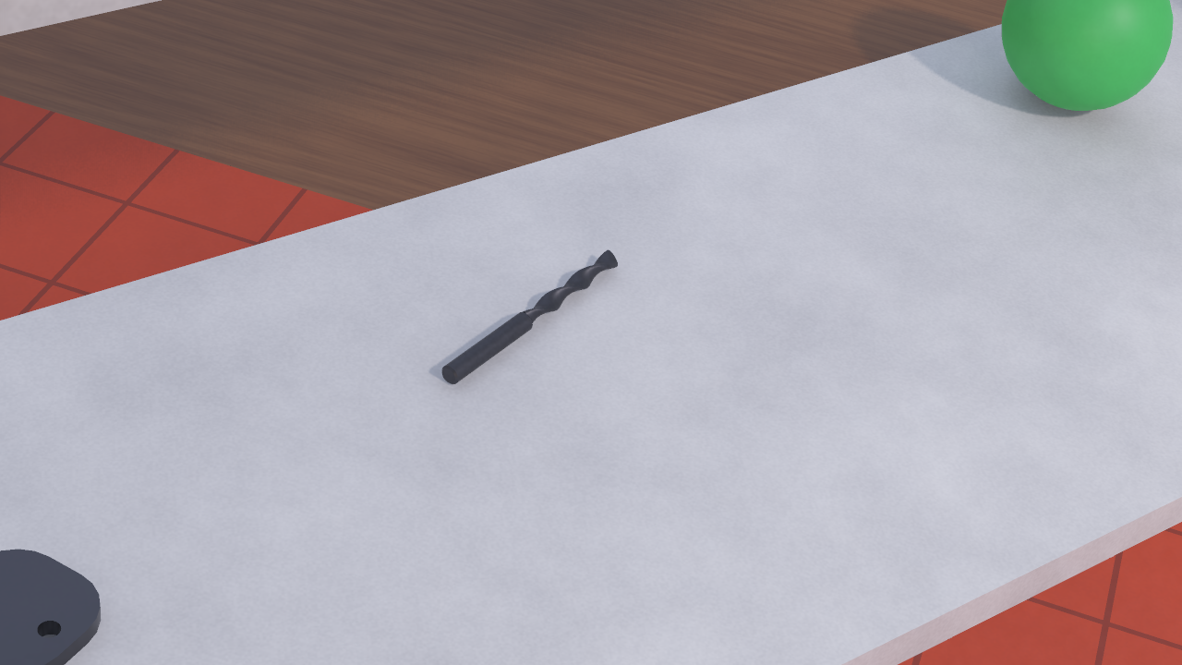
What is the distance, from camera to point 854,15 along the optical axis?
581mm

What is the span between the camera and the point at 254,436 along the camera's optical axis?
40.3 cm

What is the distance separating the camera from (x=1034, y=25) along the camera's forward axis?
1.688ft

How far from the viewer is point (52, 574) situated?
14.33 inches

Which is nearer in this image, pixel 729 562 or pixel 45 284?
pixel 729 562

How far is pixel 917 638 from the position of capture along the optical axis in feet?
1.273

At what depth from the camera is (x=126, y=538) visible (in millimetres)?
378

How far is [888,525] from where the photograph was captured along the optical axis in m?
0.406

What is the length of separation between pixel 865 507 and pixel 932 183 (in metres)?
0.121

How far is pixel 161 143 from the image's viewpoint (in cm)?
49.1

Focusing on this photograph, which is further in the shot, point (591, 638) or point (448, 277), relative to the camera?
point (448, 277)

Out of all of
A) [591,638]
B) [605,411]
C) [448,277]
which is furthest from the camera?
[448,277]

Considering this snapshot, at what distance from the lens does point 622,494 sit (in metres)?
0.403

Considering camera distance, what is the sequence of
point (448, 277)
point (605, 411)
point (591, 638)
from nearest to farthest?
point (591, 638), point (605, 411), point (448, 277)

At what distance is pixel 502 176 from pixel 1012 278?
4.75 inches

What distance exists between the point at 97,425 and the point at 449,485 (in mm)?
69

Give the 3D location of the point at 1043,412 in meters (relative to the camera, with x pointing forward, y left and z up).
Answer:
(0.439, -0.097, -0.017)

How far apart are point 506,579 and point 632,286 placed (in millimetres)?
96

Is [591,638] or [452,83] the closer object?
[591,638]

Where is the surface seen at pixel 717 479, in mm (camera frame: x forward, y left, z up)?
(410, -25, -29)

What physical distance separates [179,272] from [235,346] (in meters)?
0.027

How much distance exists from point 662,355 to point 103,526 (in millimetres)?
124

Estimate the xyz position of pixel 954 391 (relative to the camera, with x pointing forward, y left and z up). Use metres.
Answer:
(0.441, -0.078, -0.013)
